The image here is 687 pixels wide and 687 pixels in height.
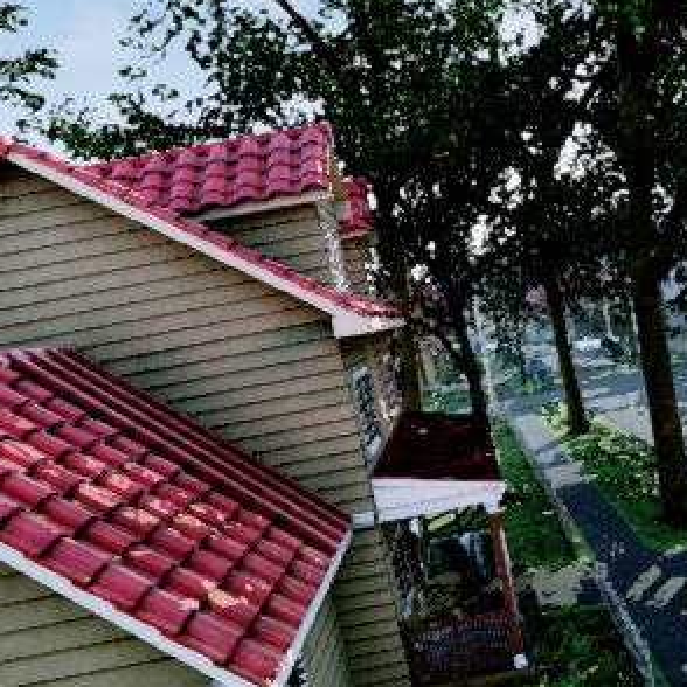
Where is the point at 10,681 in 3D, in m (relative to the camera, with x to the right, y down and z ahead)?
(-2.85, 3.01, 6.93)

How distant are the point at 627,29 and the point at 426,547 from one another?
13.1 metres

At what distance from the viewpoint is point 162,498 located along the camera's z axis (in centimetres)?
876

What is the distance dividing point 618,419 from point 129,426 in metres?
29.1

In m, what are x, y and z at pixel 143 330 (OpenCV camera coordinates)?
(-2.81, -0.10, 11.85)

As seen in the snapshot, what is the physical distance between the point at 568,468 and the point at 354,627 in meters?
16.5

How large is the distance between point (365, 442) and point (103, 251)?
15.4 feet

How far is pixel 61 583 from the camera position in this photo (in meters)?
6.51

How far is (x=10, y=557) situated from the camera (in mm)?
6562

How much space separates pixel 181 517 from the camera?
8.35 m

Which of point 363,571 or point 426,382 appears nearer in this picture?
point 363,571

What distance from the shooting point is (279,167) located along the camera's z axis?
39.8ft

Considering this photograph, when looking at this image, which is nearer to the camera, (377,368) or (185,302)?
(185,302)

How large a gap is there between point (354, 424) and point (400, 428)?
5213mm

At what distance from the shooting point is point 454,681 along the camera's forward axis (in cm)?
1138

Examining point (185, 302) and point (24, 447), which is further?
point (185, 302)

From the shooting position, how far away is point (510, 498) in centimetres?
2280

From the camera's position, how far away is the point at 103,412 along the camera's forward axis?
10105mm

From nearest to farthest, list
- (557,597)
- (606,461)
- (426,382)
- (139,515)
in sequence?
(139,515) → (557,597) → (606,461) → (426,382)

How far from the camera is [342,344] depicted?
1164 cm

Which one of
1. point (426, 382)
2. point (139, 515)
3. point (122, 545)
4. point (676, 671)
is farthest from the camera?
point (426, 382)

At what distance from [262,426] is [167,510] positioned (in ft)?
11.3

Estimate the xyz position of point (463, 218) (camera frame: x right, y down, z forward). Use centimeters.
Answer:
(424, -415, 2582)
